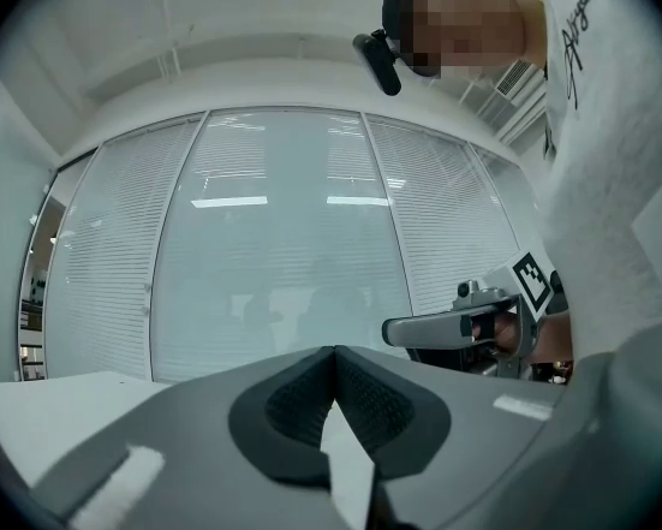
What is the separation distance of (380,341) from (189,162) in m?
1.288

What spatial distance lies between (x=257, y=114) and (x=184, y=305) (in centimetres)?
118.8

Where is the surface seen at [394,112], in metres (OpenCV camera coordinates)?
(0.509, -1.234, 1.143)

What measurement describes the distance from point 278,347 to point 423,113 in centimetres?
208.6

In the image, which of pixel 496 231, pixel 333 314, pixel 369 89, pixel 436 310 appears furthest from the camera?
pixel 369 89

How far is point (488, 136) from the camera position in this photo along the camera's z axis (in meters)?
1.447

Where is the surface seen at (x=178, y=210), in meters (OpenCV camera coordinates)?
(-0.711, -0.244, 0.682)

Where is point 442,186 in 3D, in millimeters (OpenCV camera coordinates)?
(717, -500, 991)

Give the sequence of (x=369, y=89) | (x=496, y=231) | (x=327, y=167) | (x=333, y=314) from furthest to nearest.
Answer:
(x=369, y=89) → (x=496, y=231) → (x=327, y=167) → (x=333, y=314)

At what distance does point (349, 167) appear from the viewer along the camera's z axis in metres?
0.888

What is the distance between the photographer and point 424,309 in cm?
73.6

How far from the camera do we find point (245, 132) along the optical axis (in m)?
0.865

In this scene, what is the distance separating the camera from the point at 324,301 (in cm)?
68.6

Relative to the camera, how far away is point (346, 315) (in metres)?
0.684

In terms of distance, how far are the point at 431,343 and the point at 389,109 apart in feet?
5.601

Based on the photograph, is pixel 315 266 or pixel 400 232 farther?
pixel 400 232

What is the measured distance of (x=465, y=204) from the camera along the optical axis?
0.985m

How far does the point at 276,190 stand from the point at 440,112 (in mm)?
1931

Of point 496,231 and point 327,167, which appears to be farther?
point 496,231

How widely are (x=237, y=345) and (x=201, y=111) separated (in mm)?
1473

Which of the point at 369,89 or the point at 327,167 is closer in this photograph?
the point at 327,167

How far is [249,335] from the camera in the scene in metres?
0.611

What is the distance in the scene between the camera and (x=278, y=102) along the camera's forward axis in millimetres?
948
